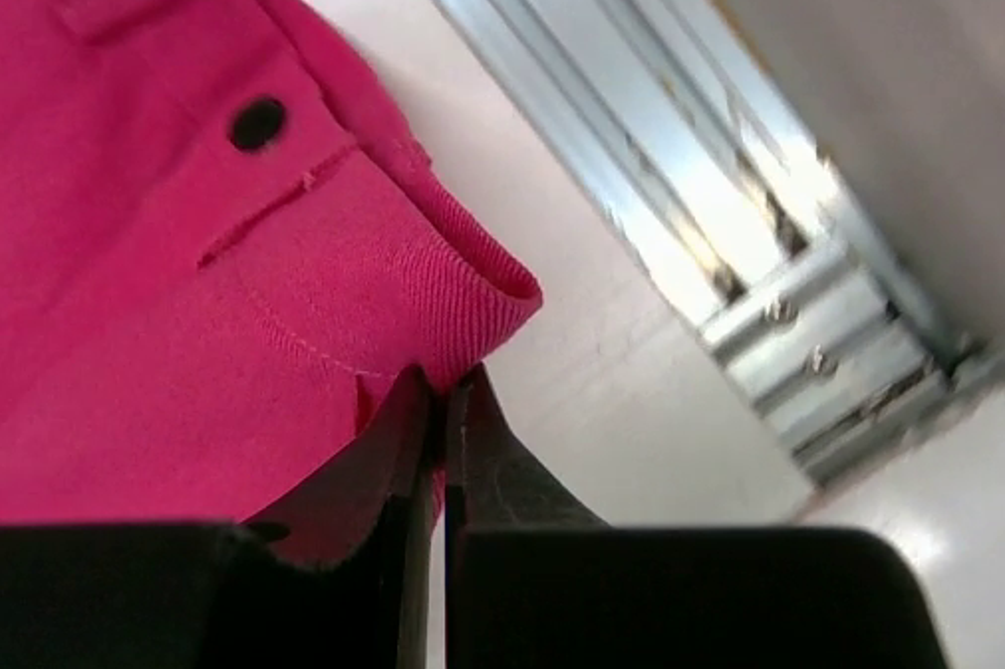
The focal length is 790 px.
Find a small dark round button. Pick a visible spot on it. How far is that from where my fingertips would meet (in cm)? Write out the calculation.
Where the fingertips would meet: at (449, 379), depth ~ 14.9 cm
Small dark round button: at (259, 122), depth ~ 26.1 cm
Ahead = object depth - fingertip depth = 26.1 - 14.9 = 11.2 cm
Right of the fingertips ~ -6.7 cm
Down from the fingertips ~ -7.1 cm
Straight-line distance = sqrt(ahead**2 + right**2 + down**2) = sqrt(11.2**2 + (-6.7)**2 + (-7.1)**2) = 14.9 cm
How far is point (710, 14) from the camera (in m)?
0.278
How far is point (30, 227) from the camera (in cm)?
27.6
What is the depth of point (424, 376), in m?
0.135
